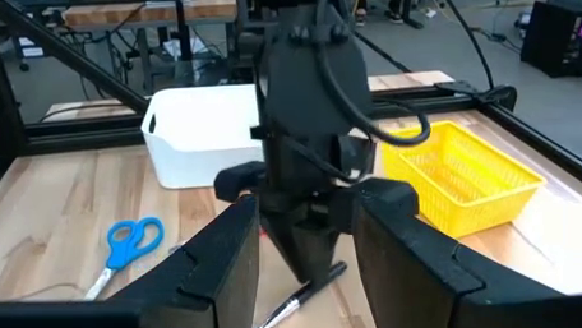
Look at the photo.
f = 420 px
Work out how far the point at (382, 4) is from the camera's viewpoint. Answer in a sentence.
The point at (382, 4) lies at roughly 4.545 m from the camera.
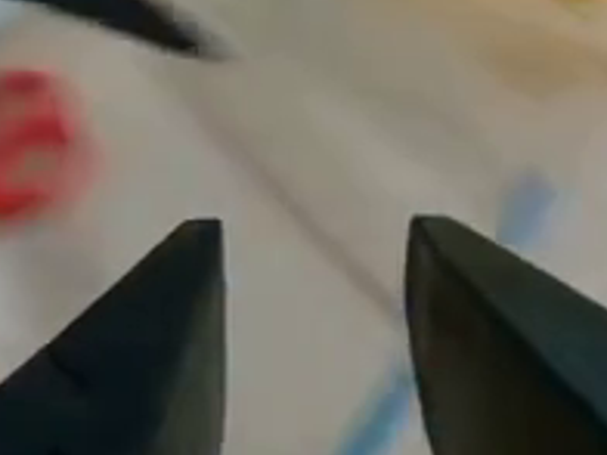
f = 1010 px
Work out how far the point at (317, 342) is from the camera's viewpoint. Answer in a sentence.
The point at (317, 342) lies at roughly 0.291 m from the camera.
